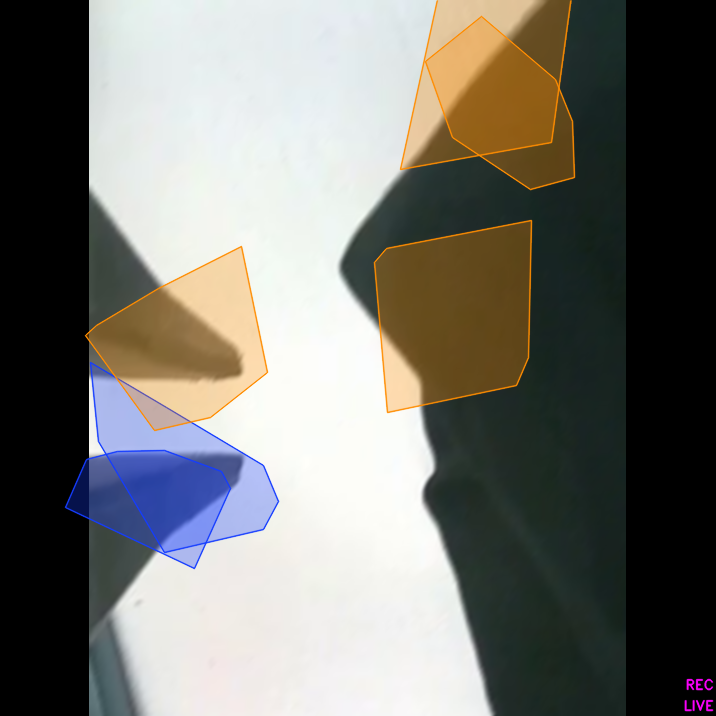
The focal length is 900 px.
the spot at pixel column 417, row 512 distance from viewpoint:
21.3 centimetres
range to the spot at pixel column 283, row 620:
26.2 centimetres
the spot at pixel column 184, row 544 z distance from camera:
29.7 centimetres
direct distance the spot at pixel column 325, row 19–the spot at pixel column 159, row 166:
8.2 centimetres
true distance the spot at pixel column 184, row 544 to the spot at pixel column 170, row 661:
5.4 centimetres
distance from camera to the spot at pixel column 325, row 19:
20.9 centimetres
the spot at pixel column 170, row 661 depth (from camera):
31.9 centimetres
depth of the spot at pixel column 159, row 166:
26.9 centimetres
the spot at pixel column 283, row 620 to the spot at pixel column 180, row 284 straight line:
10.5 centimetres
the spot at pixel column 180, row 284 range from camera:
27.2 centimetres
